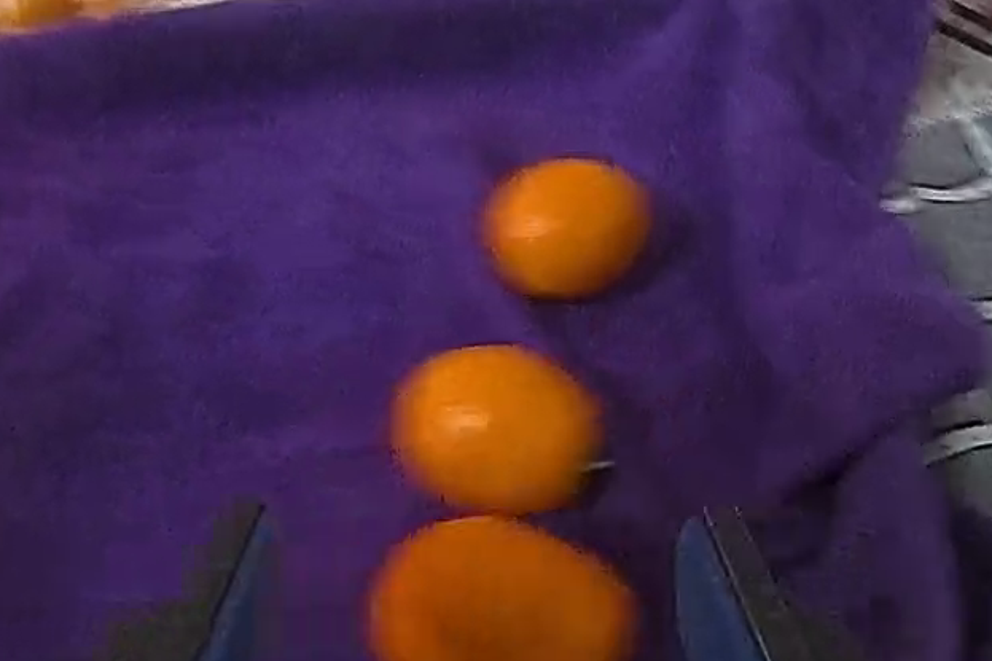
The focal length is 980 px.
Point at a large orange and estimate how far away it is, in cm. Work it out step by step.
Pixel: (492, 427)
Edges: (392, 430), (601, 430)
Apparent size = 601 - 392 = 209 px
True size ~ 4.0 cm
Distance from the camera = focal length * true size / apparent size = 980 * 4.0 / 209 = 18.8 cm
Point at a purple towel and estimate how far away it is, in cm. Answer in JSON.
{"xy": [201, 233], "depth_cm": 25.6}
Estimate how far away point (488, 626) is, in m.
0.143
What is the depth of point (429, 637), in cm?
14.5
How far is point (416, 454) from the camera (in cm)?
18.6
